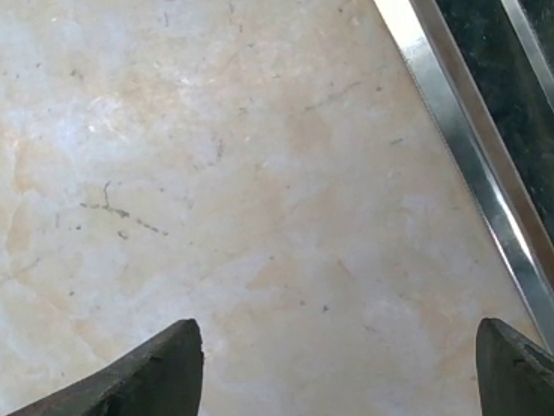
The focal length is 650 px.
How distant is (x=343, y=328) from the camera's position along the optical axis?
241mm

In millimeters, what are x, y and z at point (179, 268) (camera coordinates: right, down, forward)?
(-35, 22, 243)

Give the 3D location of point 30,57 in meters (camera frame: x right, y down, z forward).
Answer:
(-0.084, -0.051, 0.238)

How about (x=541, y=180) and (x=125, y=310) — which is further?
(x=125, y=310)

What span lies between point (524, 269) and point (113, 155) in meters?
0.15

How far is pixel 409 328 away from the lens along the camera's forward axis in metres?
0.24

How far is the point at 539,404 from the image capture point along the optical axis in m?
0.10

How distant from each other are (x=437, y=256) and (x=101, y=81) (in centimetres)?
13.4

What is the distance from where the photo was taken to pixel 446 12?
22.2 centimetres

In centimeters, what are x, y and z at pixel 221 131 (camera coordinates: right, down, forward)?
(-1.9, -2.7, 23.6)

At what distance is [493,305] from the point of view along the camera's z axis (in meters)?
0.23

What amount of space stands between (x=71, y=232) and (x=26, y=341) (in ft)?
0.15

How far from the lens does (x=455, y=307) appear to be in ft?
0.77

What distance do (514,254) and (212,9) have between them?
13.8 cm

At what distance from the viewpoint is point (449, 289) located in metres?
0.23

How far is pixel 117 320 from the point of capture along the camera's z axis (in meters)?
0.25

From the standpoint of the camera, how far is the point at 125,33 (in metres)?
0.23

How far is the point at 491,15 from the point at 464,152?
0.156ft

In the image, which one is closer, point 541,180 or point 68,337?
point 541,180

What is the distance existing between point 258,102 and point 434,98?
6.2 cm

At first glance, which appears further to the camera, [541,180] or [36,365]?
[36,365]
